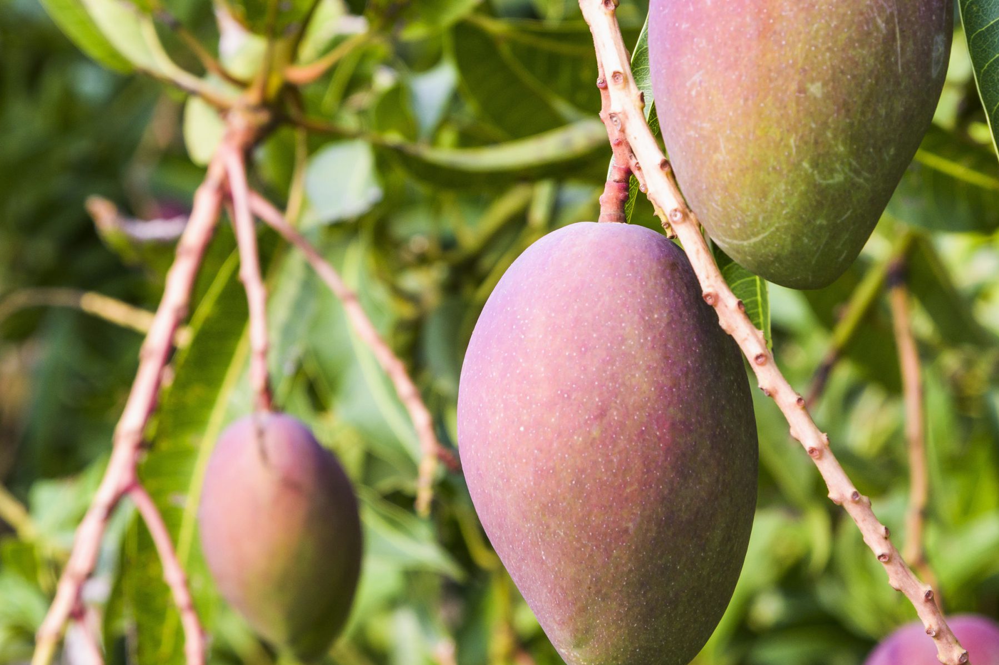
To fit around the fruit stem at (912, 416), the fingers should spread 0.6 cm.
